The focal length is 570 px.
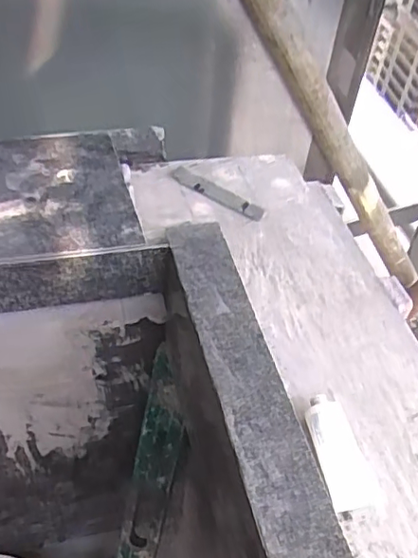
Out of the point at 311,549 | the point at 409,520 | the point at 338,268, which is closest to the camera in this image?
the point at 311,549

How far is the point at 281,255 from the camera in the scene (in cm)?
63.9

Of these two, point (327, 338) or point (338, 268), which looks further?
point (338, 268)

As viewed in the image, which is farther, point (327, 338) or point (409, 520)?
point (327, 338)

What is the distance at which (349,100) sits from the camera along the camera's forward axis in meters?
1.130

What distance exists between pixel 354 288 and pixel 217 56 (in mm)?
586

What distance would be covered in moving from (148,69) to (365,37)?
0.354 meters

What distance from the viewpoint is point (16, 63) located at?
903 millimetres

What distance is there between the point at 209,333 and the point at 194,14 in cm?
60.3

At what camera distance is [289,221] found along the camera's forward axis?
0.684 meters

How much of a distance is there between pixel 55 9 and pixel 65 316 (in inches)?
16.71

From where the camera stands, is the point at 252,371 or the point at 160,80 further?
the point at 160,80

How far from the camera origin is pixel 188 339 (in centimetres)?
71.8

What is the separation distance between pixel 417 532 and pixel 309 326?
22.5 cm

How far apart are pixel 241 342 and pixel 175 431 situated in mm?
312

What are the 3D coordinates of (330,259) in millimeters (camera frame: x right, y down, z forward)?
(130, -15, 636)

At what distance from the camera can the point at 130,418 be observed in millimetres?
835

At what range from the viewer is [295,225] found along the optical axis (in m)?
0.678

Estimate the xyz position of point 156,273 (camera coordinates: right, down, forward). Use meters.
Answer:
(-0.057, 0.000, 0.636)

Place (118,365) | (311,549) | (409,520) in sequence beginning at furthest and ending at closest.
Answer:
(118,365) > (409,520) > (311,549)

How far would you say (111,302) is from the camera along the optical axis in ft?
2.210

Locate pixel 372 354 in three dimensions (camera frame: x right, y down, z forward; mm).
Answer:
(154, 75, 538)

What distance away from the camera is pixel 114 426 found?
2.761 ft
